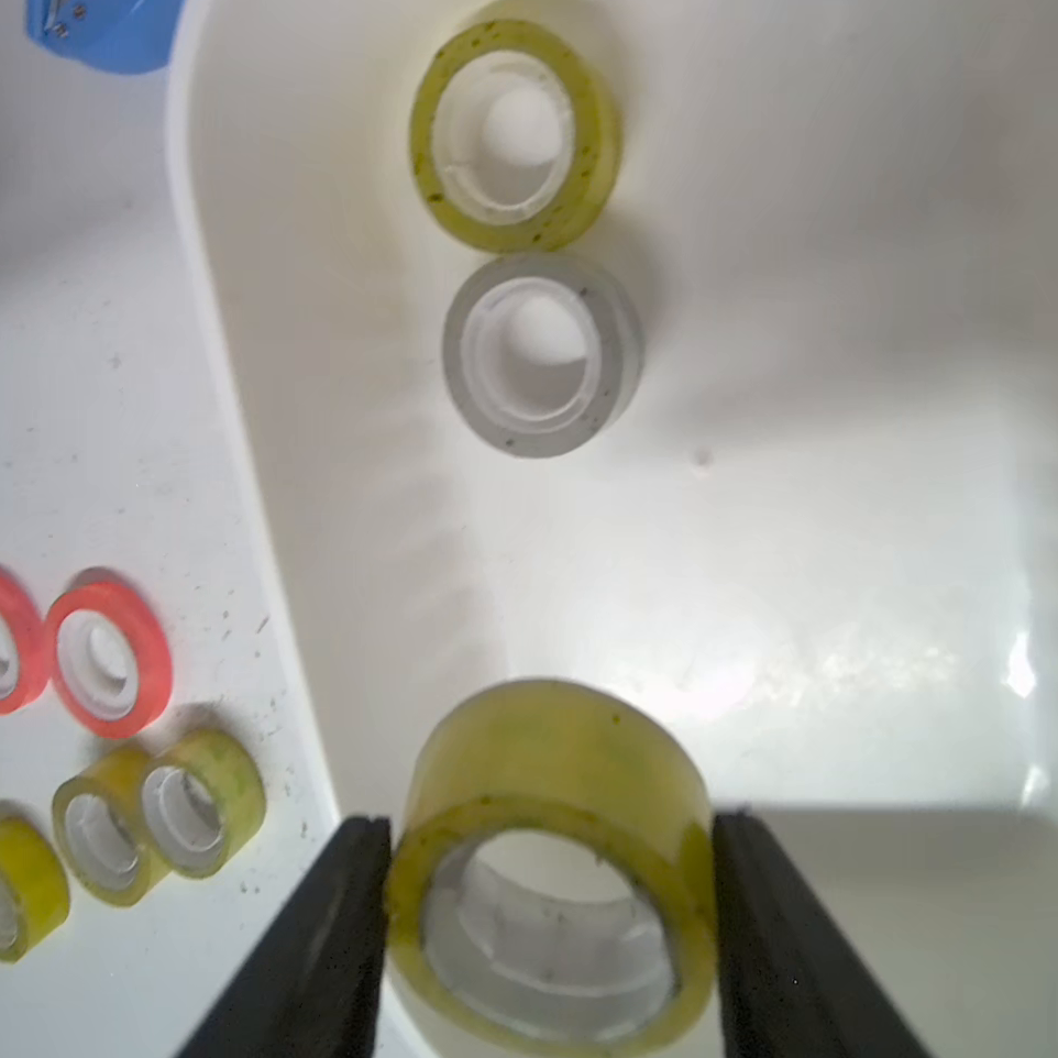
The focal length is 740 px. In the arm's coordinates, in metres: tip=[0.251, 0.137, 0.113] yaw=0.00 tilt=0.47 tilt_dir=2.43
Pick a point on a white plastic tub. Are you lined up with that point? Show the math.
White plastic tub: pixel (874, 549)
Where the gripper would land: (687, 577)
Gap right in the image ≈ 0.043 m
Gap up in the image ≈ 0.012 m
Image right, in the arm's axes = (cos(yaw), sin(yaw)) = (cos(0.00), sin(0.00)) = (1.000, 0.000)
Image up, in the arm's axes = (-sin(yaw), cos(yaw)) = (0.000, 1.000)
Move = gap right × image right + gap up × image up = 0.043 × (1.000, 0.000) + 0.012 × (0.000, 1.000) = (0.043, 0.012) m
New position = tip + move = (0.251, 0.137) + (0.043, 0.012) = (0.294, 0.149) m
Distance to move = √(0.043² + 0.012²) = 0.045 m
Lined up (within 0.02 m)? 0.045 ≥ 0.02, so no
